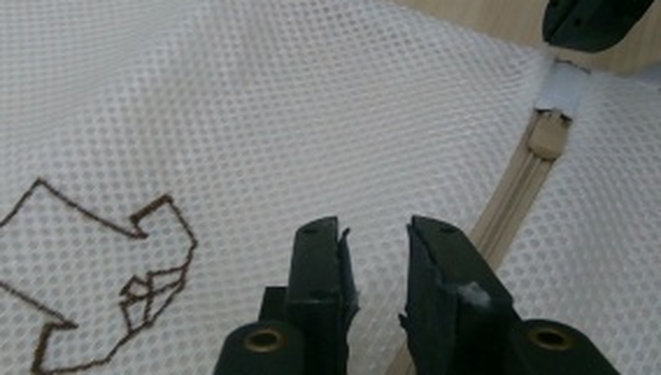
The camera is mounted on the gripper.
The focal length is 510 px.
Question: depth from camera for the brown outline arrow @ (91, 276)
Answer: approximately 14.9 cm

Question: depth from camera for the beige zipper @ (510, 206)
Answer: approximately 16.0 cm

Question: depth from camera for point (201, 196)
Answer: approximately 16.6 cm

Question: depth from camera for point (192, 38)
Answer: approximately 19.7 cm

